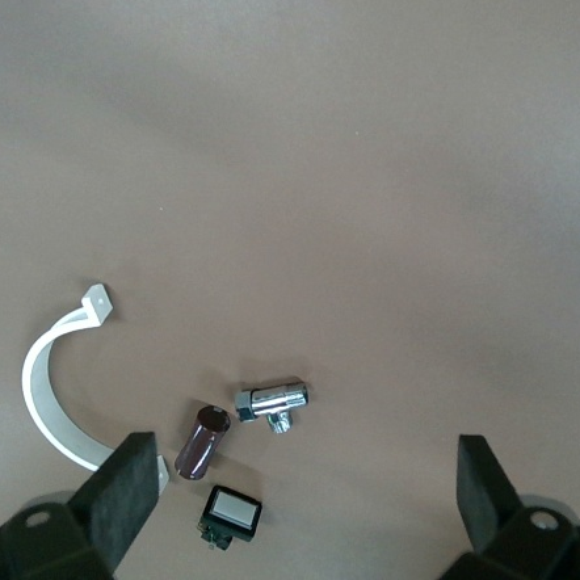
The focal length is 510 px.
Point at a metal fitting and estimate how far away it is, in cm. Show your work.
Pixel: (272, 403)
Edges: (238, 415), (306, 405)
Size in the image = sqrt((306 - 238)^2 + (415 - 405)^2) = 69 px
True size ≈ 5.7 cm
Distance = focal length * true size / size in the image = 510 * 5.7 / 69 = 42.1 cm
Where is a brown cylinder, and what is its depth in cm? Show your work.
Pixel: (210, 428)
Edges: (185, 477), (220, 408)
Size in the image = sqrt((220 - 185)^2 + (477 - 408)^2) = 77 px
True size ≈ 6.7 cm
Distance = focal length * true size / size in the image = 510 * 6.7 / 77 = 44.4 cm
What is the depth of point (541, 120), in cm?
33.9
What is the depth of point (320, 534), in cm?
49.1
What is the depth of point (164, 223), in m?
0.38
